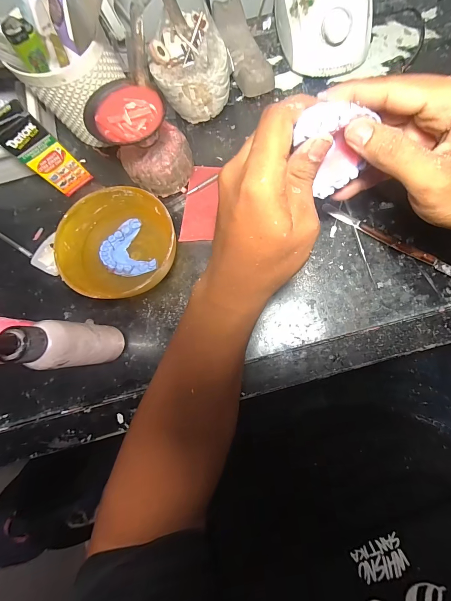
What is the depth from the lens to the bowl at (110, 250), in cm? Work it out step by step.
Opposite edges: (53, 243), (176, 243)
Physical size across the view ≈ 12.9 cm
Apparent size = 176 − 53 = 123 px
Focal length ≈ 290 px
Distance from the camera = focal length × physical size ÷ apparent size = 290 × 12.9 ÷ 123 = 30.4 cm
